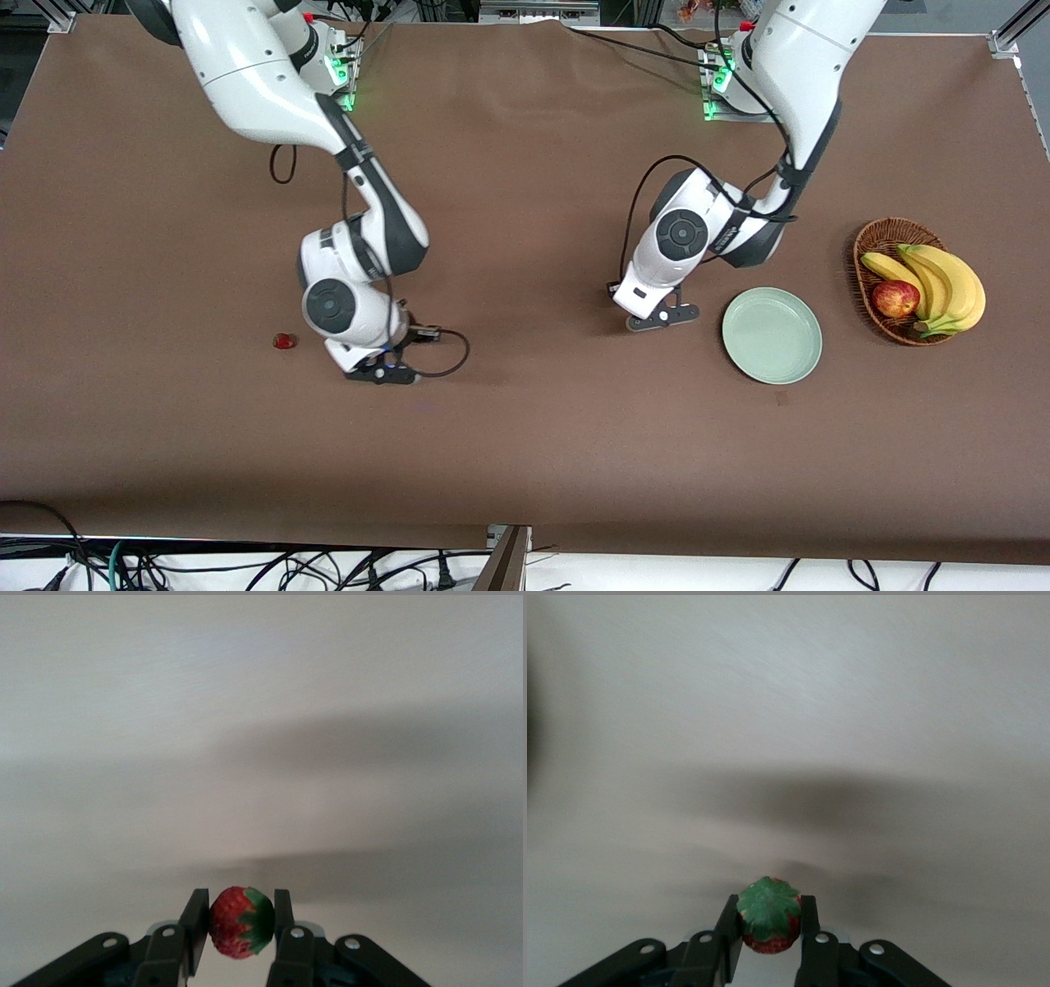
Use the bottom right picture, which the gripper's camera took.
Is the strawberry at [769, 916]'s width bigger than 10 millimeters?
yes
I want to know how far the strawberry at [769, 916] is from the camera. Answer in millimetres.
around 133 millimeters
